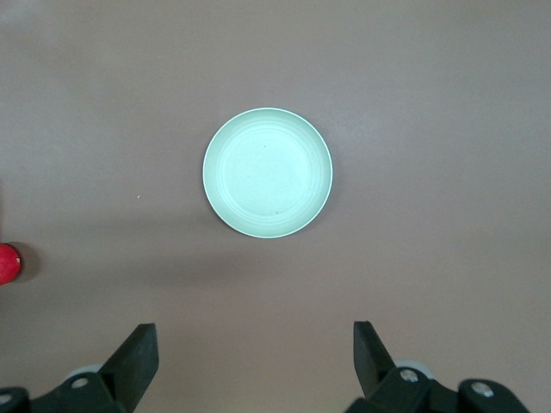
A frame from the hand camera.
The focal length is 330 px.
**Going by the picture, should the red fruit @ (10, 261) be shifted right or left to make it more off-centre?**
left

**Which side of the image has the red fruit @ (10, 261) in it, left or right?**
left

